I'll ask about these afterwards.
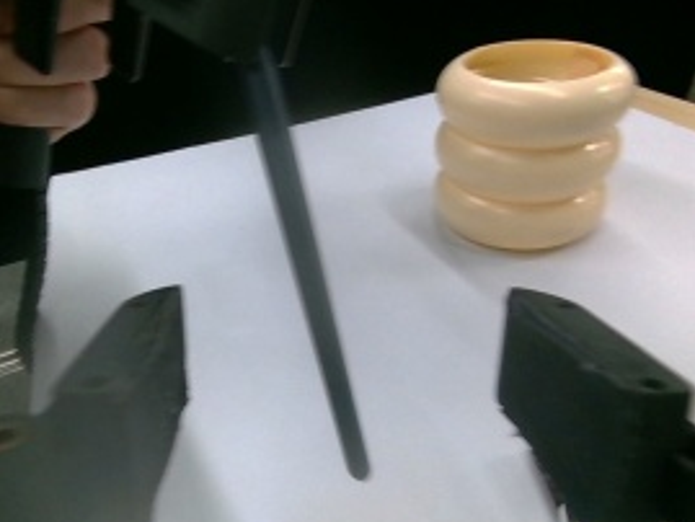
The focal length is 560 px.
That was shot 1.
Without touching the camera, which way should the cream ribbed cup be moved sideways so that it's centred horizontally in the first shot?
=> left
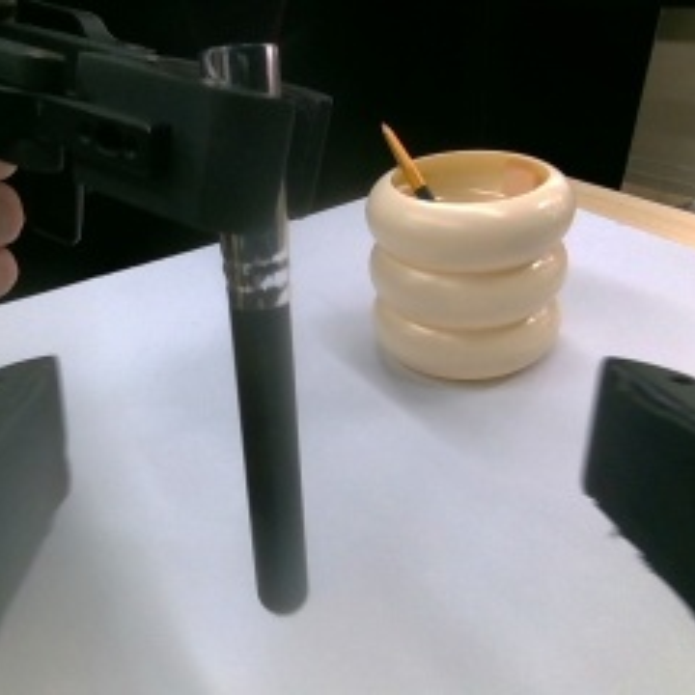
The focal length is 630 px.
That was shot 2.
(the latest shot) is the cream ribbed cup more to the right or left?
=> right
